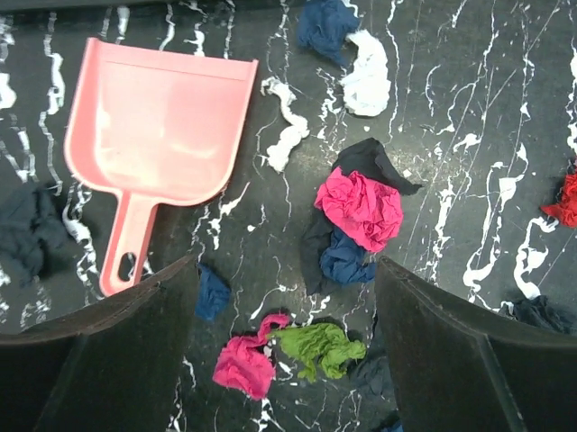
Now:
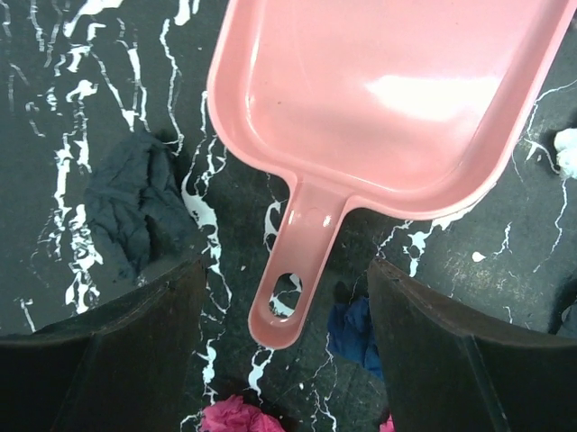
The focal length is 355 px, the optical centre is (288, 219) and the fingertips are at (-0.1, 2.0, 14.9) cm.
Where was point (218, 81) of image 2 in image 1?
[72, 141]
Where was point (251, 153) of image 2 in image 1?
[96, 182]
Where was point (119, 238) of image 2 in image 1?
[19, 257]
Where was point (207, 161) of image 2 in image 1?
[78, 196]
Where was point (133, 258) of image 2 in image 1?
[29, 267]
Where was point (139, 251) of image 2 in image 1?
[33, 263]
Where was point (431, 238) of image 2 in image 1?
[222, 222]
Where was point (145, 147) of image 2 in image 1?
[31, 190]
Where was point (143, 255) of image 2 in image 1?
[36, 264]
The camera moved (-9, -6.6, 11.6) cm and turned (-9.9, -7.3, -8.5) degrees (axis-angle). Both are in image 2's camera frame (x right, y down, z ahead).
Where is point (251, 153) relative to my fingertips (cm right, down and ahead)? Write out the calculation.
In image 1: (96, 182)
Lens distortion: small
Corrected for the turn = (96, 182) rotated by (9.9, 7.3, 8.5) degrees = (156, 98)
Parallax in x = 156 - 251 = -95 px
Pixels from centre = 156 - 288 = -132 px
Depth = (focal length * move right - pixels from centre * move ahead) / parallax = (355 * (-9) - (-132) * 11.6) / (-95) = (-3195 - (-1531.2)) / (-95) = -1663.8 / (-95) = 17.5 cm
Right of the camera = (x - centre x) * depth / focal length = (251 - 288) * 17.5 / 355 = -1.8 cm
Down from the camera = (y - centre y) * depth / focal length = (153 - 219) * 17.5 / 355 = -3.3 cm
Offset = (right, down, depth) - fingertips = (-1.8, -3.3, 17.5) - (-0.1, 2.0, 14.9) = (-1.7, -5.3, 2.6) cm
Between the fingers? no
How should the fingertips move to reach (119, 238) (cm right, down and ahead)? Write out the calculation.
In image 1: (19, 257)
Lens distortion: small
Corrected for the turn = (19, 257) rotated by (9.9, 7.3, 8.5) degrees = (85, 161)
Parallax in y = 161 - 238 = -77 px
Pixels from centre = 161 - 219 = -58 px
Depth = (focal length * move down - pixels from centre * move ahead) / parallax = (355 * (-6.6) - (-58) * 11.6) / (-77) = (-2343 - (-672.8)) / (-77) = -1670.2 / (-77) = 21.7 cm
Right of the camera ≈ -10.5 cm
Down from the camera ≈ 1.2 cm
Offset = (right, down, depth) - fingertips = (-10.5, 1.2, 21.7) - (-0.1, 2.0, 14.9) = (-10.4, -0.8, 6.8) cm
Between the fingers? no
